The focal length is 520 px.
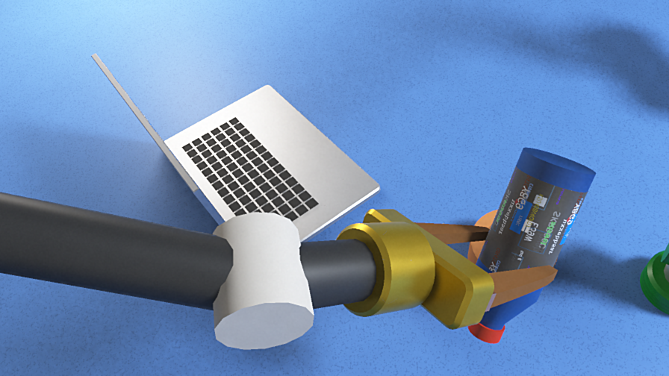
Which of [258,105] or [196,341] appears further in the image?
[258,105]

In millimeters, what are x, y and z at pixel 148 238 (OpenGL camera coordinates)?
(-95, -26, -264)

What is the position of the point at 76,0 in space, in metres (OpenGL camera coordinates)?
(-0.647, 0.471, -1.300)

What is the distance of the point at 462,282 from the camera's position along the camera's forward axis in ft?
1.051

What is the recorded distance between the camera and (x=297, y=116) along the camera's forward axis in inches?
36.33

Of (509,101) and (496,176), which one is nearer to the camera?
(496,176)

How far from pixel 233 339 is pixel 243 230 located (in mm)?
57

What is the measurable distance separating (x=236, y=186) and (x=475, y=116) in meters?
0.422

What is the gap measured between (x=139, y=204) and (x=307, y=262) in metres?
0.643

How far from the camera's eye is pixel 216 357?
2.205ft

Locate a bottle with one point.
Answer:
(531, 227)

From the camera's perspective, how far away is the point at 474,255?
672 mm

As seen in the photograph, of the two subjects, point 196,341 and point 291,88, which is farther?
point 291,88

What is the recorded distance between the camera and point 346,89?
97.2cm

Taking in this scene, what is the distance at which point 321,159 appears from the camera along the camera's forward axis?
2.796 feet

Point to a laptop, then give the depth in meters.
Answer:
(263,163), 0.862 meters

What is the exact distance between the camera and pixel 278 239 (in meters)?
0.278

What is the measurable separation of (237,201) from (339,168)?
17.0cm

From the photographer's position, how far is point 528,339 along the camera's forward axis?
2.102 feet
